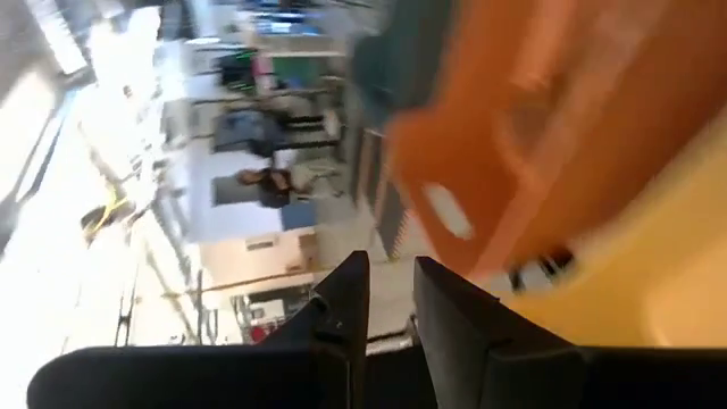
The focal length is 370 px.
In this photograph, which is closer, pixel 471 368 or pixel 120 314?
pixel 471 368

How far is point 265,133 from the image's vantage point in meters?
3.532

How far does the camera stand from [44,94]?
319.7 cm

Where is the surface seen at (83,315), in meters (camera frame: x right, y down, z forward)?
(-2.358, 0.894, 3.033)

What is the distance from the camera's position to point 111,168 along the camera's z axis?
3605mm

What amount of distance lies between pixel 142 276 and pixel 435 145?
13.195 feet

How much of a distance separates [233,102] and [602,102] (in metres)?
4.124

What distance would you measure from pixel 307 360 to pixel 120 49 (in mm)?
4635

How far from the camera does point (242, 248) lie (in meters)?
4.047

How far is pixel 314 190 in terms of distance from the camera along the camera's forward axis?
370.7cm

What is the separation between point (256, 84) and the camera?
12.098ft

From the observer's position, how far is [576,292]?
23.2 cm

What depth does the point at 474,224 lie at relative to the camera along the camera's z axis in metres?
0.315

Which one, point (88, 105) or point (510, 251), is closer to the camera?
point (510, 251)

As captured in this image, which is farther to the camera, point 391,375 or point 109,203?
point 109,203

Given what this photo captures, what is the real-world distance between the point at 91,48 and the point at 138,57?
1.263 ft

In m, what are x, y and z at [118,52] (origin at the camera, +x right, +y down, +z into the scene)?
(-2.470, -1.547, 3.629)

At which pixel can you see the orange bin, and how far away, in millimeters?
[545,125], 305 millimeters
